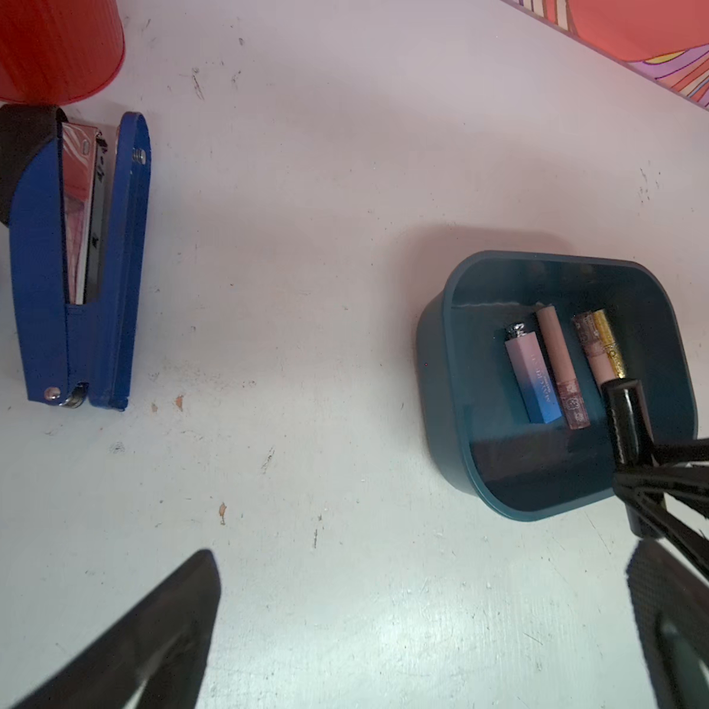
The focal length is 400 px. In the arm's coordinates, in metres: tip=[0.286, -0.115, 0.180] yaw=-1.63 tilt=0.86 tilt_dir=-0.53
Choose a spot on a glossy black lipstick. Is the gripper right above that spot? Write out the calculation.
Glossy black lipstick: pixel (624, 422)
Where the gripper would land: (278, 509)
Gap right in the picture ~ 0.155 m
Gap up in the picture ~ 0.044 m
Picture right, in the arm's axes = (cos(yaw), sin(yaw)) = (cos(-1.63), sin(-1.63)) = (-0.059, -0.998)
Picture up, in the arm's axes = (-sin(yaw), cos(yaw)) = (0.998, -0.059)
Move = gap right * picture right + gap up * picture up = 0.155 * (-0.059, -0.998) + 0.044 * (0.998, -0.059) = (0.035, -0.157) m
New position = tip + move = (0.286, -0.115) + (0.035, -0.157) = (0.321, -0.272) m
Length of the move = sqrt(0.035**2 + (-0.157)**2) = 0.161 m
Lined up (within 0.02 m)? 0.161 >= 0.02, so no
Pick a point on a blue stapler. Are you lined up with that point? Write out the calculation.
Blue stapler: pixel (77, 263)
Where the gripper would land: (278, 509)
Gap right in the picture ~ -0.111 m
Gap up in the picture ~ 0.114 m
Picture right, in the arm's axes = (cos(yaw), sin(yaw)) = (cos(-1.63), sin(-1.63)) = (-0.059, -0.998)
Picture up, in the arm's axes = (-sin(yaw), cos(yaw)) = (0.998, -0.059)
Move = gap right * picture right + gap up * picture up = -0.111 * (-0.059, -0.998) + 0.114 * (0.998, -0.059) = (0.120, 0.104) m
New position = tip + move = (0.286, -0.115) + (0.120, 0.104) = (0.406, -0.011) m
Length of the move = sqrt(0.120**2 + 0.104**2) = 0.159 m
Lined up (within 0.02 m)? 0.159 >= 0.02, so no
